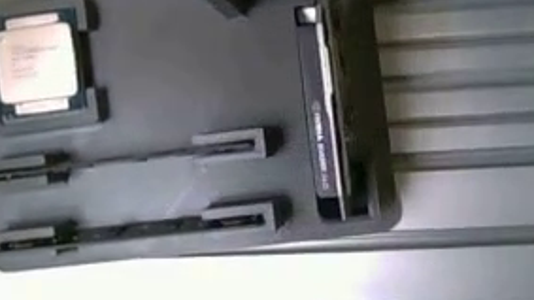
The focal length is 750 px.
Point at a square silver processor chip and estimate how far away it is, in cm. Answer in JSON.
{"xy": [33, 44], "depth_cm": 37.2}
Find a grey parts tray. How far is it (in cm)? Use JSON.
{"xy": [121, 174], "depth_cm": 37.9}
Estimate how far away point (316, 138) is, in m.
0.299
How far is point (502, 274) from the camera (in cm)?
36.5
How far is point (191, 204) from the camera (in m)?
0.374
